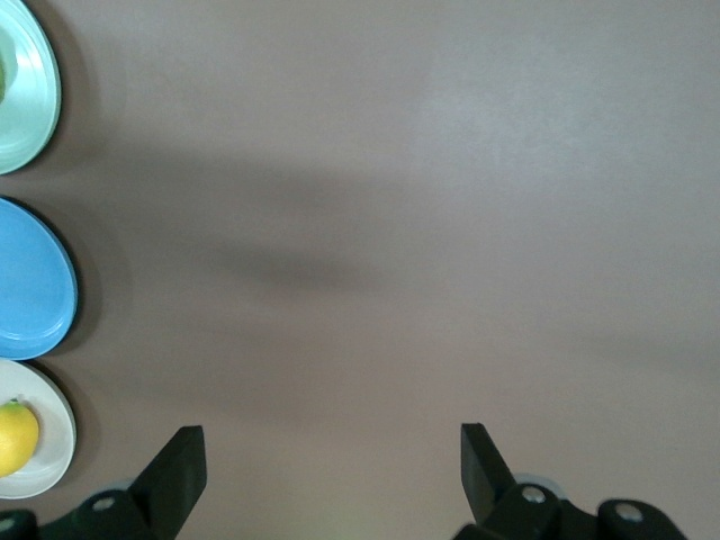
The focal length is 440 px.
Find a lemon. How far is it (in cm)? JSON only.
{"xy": [18, 422], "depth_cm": 52.3}
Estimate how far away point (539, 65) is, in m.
0.397
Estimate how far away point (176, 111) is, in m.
0.443
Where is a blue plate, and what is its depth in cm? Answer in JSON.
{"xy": [38, 286], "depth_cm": 50.2}
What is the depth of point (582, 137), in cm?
40.9
